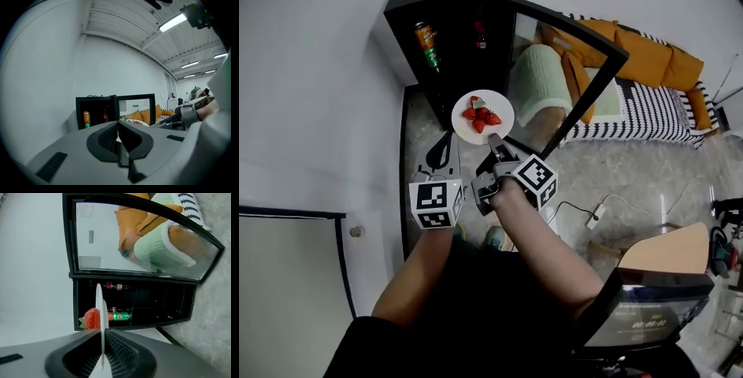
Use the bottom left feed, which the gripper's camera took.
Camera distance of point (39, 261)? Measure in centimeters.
74.2 centimeters or so.
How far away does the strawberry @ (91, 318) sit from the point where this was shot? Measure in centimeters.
Maybe 12.3 centimeters.
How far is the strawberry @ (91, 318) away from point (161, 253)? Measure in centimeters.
56.9 centimeters
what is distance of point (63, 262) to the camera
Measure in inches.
It's 31.8 inches away.
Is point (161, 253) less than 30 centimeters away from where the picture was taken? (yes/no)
No
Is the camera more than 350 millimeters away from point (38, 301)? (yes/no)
Yes
